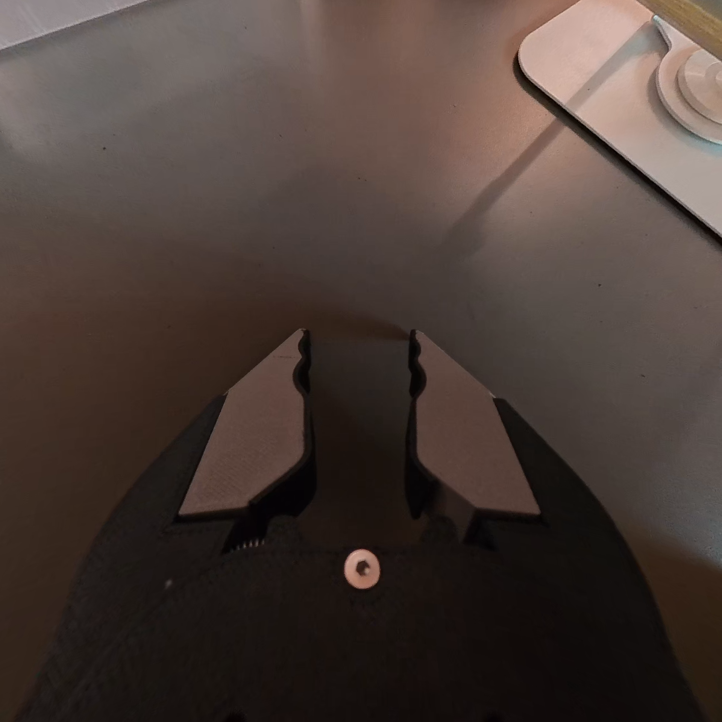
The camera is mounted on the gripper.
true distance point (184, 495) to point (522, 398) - 0.146m.
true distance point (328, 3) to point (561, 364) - 0.285m.
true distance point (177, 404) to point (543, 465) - 0.150m.
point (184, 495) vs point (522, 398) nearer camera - Point (184, 495).
